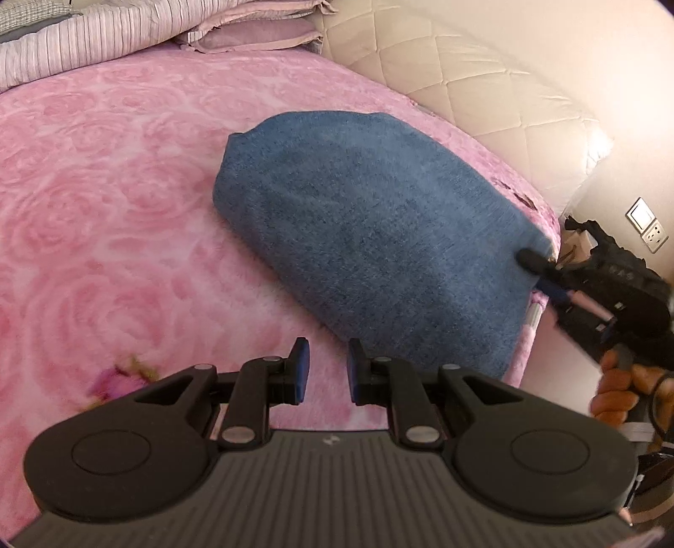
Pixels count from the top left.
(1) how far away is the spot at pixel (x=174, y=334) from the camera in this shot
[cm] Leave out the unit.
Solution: 17.9
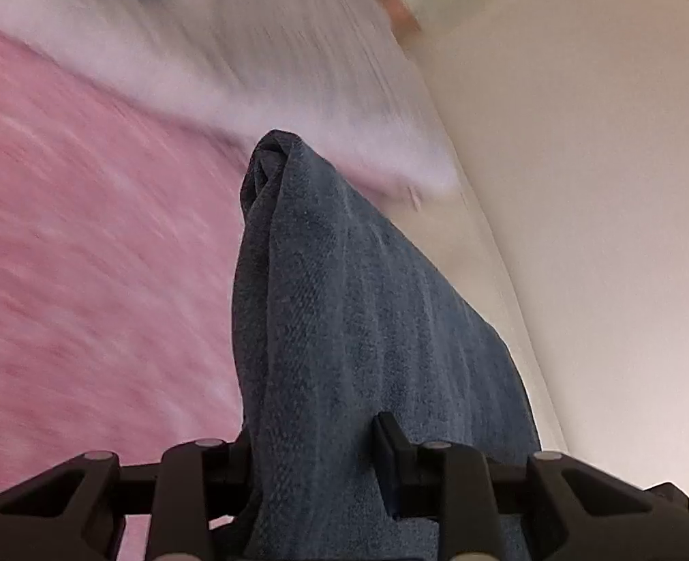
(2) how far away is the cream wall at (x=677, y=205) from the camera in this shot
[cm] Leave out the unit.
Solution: 111.2
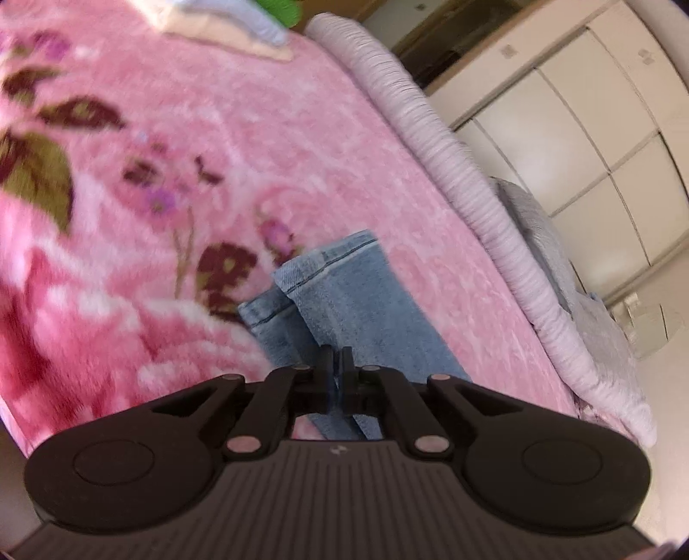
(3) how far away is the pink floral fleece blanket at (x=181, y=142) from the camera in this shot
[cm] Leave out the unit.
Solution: 21.7
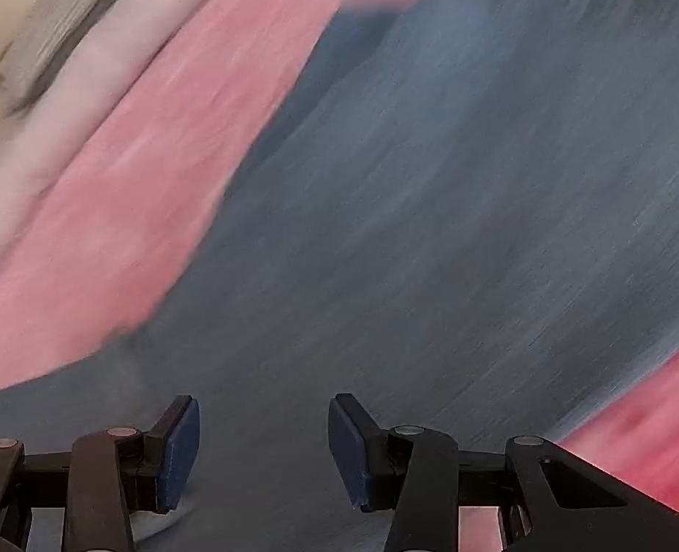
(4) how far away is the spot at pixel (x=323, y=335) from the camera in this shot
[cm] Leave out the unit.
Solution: 22.7
